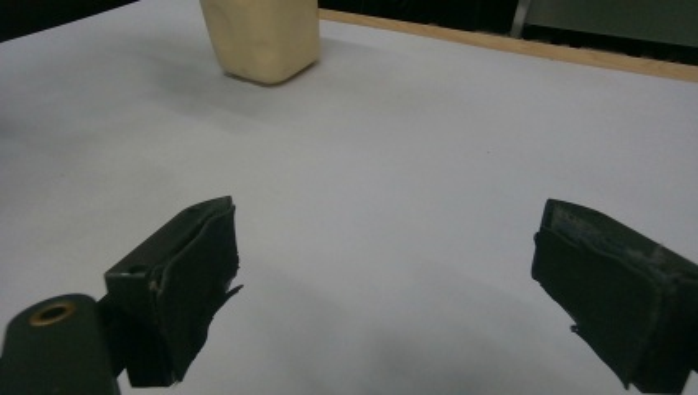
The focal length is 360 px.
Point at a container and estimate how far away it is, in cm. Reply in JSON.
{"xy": [265, 37], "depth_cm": 29.4}
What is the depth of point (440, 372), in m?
0.145
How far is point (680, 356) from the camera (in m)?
0.061
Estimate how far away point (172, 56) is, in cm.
39.3
